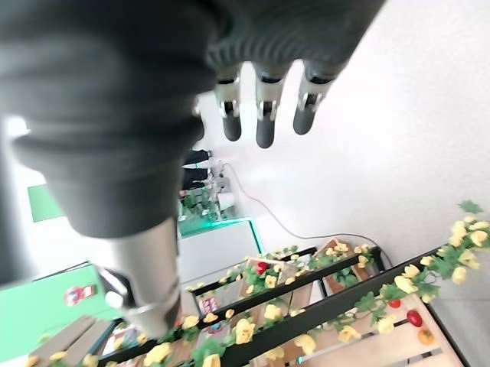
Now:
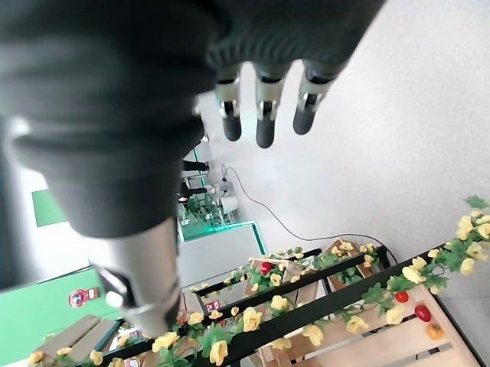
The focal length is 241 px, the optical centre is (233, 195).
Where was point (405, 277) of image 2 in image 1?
[397, 286]
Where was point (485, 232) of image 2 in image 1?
[477, 240]
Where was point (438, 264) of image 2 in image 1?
[430, 272]
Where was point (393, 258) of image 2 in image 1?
[387, 259]
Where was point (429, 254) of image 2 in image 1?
[421, 262]
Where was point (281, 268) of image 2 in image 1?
[276, 270]
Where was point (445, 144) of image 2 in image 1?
[442, 149]
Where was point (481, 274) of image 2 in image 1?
[473, 278]
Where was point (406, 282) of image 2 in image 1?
[399, 291]
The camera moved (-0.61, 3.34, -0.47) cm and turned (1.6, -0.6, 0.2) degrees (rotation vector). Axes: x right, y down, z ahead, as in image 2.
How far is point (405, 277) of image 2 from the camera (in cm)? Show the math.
In image 1: (397, 286)
Lens distortion: small
Without the rotation = (397, 286) rotated by (-1.6, 0.6, -0.2) degrees = (403, 294)
Shift in y = 294 − 277 = 17 px
Pixels from centre = 294 − 195 = 99 px
Depth = (focal length × move down − pixels from centre × move ahead) / shift = (241 × 3.34 − 99 × (-0.47)) / 17 = (804.94 − (-46.53)) / 17 = 851.47 / 17 = 50.1 cm
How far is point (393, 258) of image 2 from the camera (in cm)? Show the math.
In image 1: (387, 259)
Lens distortion: small
Without the rotation = (387, 259) rotated by (-1.6, 0.6, -0.2) degrees = (392, 266)
Shift in y = 266 − 258 = 8 px, too small to triangulate
Depth ≈ 102.5 cm
